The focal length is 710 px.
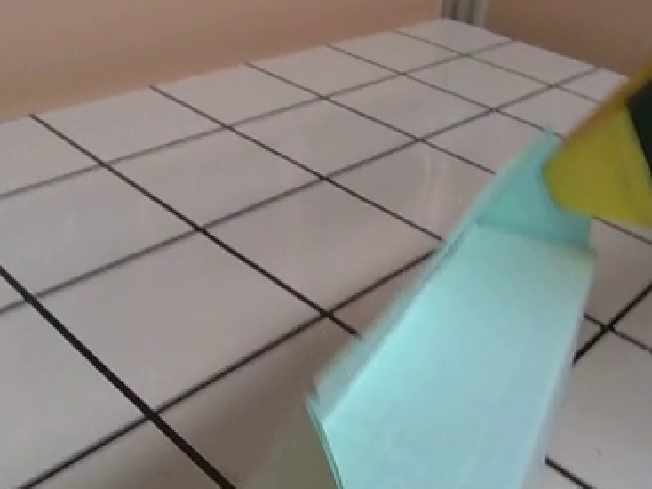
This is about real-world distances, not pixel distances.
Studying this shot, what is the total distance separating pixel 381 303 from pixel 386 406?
0.213 metres

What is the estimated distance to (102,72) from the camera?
0.571 metres

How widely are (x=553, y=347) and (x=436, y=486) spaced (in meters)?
0.063

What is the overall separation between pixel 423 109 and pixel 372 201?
16.7 cm

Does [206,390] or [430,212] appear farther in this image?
[430,212]

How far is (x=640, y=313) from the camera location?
0.359 metres

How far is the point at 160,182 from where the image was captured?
17.39 inches

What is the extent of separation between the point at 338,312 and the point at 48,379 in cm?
13.4

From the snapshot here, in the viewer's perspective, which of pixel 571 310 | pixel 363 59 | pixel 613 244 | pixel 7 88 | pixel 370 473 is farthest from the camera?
pixel 363 59

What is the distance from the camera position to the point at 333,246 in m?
0.394

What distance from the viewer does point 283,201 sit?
43.1 cm

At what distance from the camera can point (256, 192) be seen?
17.30 inches

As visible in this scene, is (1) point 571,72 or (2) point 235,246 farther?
(1) point 571,72

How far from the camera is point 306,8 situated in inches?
27.57

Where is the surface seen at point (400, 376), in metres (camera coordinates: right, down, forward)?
(0.016, 0.028, 0.147)

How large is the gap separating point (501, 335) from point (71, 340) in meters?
0.212

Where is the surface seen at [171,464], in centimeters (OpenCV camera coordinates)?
(-5.8, 8.2, 26.0)

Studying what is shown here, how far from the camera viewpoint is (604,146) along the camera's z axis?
185 millimetres

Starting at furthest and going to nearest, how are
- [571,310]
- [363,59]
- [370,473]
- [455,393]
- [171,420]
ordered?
[363,59] > [171,420] > [571,310] > [455,393] > [370,473]

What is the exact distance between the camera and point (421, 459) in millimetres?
131

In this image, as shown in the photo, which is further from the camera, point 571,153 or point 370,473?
point 571,153

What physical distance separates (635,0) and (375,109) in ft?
1.144

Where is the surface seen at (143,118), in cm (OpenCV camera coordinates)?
(-13.3, -9.1, 52.0)
